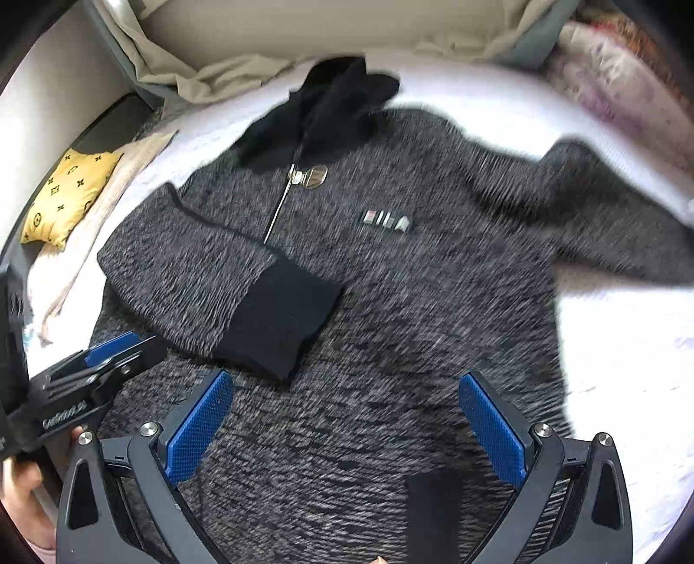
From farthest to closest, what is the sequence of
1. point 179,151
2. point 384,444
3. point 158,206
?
point 179,151
point 158,206
point 384,444

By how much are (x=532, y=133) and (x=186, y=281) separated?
45.5cm

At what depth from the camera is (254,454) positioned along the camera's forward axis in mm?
151

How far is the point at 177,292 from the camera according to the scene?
224 mm

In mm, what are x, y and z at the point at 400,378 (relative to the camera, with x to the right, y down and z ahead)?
(33, 48, 150)

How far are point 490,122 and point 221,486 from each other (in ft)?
1.58

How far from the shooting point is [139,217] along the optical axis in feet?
0.90

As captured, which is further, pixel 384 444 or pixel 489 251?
pixel 489 251

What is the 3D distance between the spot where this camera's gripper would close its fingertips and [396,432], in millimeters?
52

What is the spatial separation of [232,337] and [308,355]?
6.3cm

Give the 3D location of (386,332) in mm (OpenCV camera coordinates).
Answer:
(26, 23, 163)

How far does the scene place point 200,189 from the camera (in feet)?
1.05

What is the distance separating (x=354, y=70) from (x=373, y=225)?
31.3cm

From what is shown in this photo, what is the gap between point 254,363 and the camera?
17.9cm

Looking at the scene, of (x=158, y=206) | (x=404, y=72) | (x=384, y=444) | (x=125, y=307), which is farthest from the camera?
(x=404, y=72)

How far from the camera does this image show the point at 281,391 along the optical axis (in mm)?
171

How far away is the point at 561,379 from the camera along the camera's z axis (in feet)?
0.38

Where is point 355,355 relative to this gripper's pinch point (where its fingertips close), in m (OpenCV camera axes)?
(0.006, 0.002, 0.042)

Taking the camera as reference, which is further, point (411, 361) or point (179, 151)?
point (179, 151)

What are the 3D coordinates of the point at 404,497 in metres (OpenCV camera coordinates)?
(0.033, 0.110, 0.113)

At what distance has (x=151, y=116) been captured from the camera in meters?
0.72

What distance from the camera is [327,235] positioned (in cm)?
22.6

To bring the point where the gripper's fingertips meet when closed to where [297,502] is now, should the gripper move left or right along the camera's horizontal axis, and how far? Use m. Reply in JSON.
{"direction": "left", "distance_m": 0.029}

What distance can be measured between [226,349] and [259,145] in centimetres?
29.2

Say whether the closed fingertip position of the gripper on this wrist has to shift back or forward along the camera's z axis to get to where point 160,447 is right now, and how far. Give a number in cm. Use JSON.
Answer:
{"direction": "back", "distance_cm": 7.2}

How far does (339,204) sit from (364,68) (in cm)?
30.2

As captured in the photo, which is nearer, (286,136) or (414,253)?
(414,253)
